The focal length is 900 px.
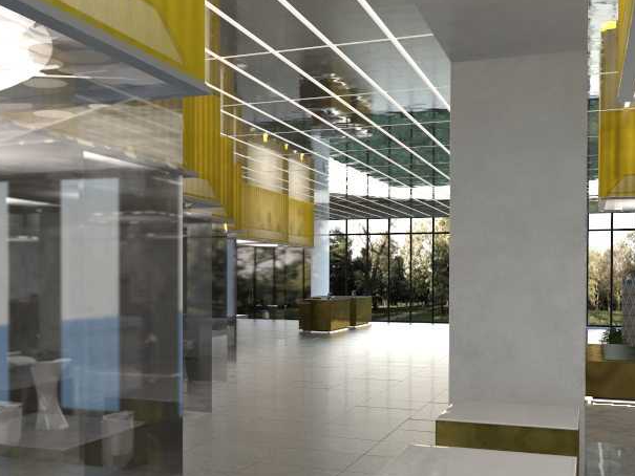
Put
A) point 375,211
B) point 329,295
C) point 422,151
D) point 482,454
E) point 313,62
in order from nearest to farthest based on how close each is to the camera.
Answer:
1. point 482,454
2. point 313,62
3. point 422,151
4. point 329,295
5. point 375,211

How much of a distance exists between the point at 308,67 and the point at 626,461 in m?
7.44

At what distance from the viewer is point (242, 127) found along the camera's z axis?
20.2 m

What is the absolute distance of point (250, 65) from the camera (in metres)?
14.4

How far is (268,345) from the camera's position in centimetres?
3330

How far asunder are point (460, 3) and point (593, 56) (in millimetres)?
5583

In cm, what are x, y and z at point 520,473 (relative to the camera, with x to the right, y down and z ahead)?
(142, 170, 670)

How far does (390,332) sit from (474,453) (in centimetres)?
3485

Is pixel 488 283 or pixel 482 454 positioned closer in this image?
pixel 482 454

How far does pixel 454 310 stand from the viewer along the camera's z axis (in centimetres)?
1221

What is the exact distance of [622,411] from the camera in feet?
60.0

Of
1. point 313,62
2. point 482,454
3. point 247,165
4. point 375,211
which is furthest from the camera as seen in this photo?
point 375,211

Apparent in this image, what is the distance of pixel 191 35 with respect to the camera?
6.20 metres

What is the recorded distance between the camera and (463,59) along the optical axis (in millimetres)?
12196

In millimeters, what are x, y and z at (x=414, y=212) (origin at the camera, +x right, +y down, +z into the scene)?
(4795, -1274, 47932)

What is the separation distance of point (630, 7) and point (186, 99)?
6320mm

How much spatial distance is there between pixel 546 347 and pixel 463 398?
3.99 feet

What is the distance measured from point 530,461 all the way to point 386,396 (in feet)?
41.0

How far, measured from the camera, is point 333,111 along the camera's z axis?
18.6 meters

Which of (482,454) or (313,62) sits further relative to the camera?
(313,62)

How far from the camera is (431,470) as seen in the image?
6.68 meters

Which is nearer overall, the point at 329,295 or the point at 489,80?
the point at 489,80

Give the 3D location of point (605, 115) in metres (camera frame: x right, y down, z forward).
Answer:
(5.63, -2.41, 19.48)
